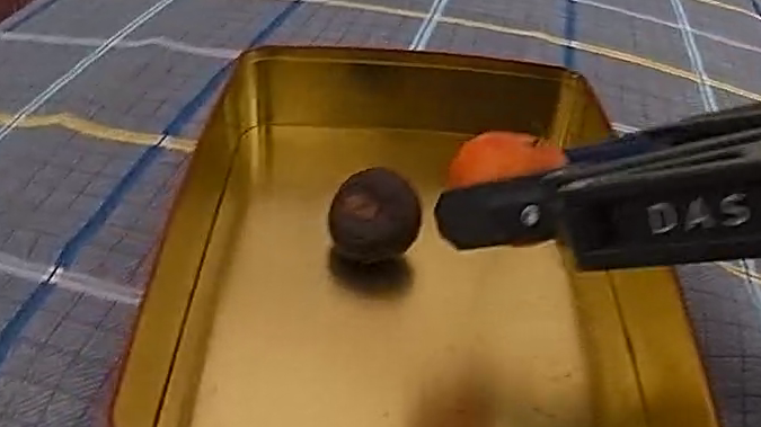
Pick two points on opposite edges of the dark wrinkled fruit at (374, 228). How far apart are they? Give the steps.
True size ≈ 4.0 cm
Endpoints: (374, 168), (374, 263)
Apparent size = 263 − 168 = 95 px
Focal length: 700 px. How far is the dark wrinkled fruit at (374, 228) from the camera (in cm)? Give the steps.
Distance = focal length × true size ÷ apparent size = 700 × 4.0 ÷ 95 = 29.5 cm
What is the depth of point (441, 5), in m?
0.498
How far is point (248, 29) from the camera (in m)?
0.462
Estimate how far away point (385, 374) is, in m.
0.249
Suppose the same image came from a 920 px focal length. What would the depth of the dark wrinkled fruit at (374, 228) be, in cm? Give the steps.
Distance = focal length × true size ÷ apparent size = 920 × 4.0 ÷ 95 = 38.7 cm
